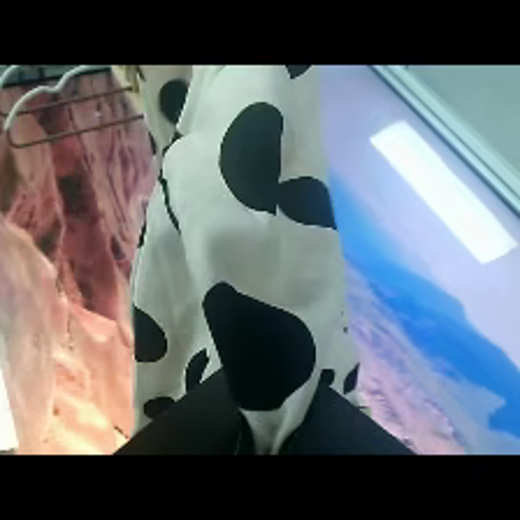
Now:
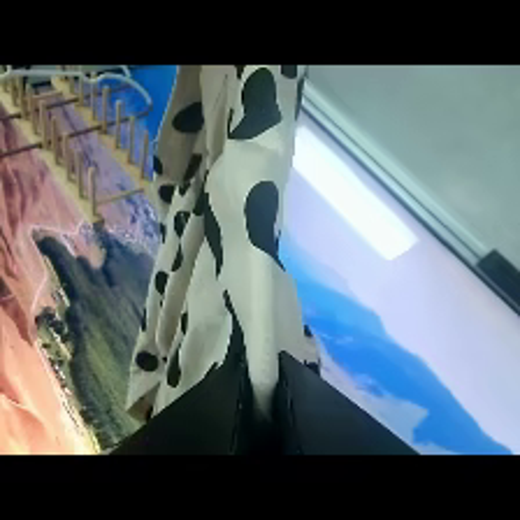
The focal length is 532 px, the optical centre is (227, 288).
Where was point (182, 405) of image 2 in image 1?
on the gripper
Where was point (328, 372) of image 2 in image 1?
[403, 351]
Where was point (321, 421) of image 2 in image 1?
on the gripper
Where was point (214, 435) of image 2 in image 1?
on the gripper
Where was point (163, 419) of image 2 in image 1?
on the gripper
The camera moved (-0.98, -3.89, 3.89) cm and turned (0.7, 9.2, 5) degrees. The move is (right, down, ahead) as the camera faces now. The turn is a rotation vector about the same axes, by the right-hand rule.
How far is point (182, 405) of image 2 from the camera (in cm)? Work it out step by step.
In image 1: it moves with the camera, so can't triangulate
Depth by eye ≈ 12.2 cm
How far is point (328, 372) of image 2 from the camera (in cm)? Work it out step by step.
In image 1: (403, 351)
Lens distortion: small
With the camera's turn undone = (403, 351) rotated by (-0.7, -9.2, -5) degrees = (317, 344)
Shift in y = 344 - 372 = -28 px
Pixels from centre = 344 - 288 = 56 px
Depth = (focal length · move down - pixels from centre · move ahead) / shift = (532 · (-3.89) - 56 · 3.89) / (-28) = (-2069.48 - 217.84) / (-28) = -2287.32 / (-28) = 81.7 cm
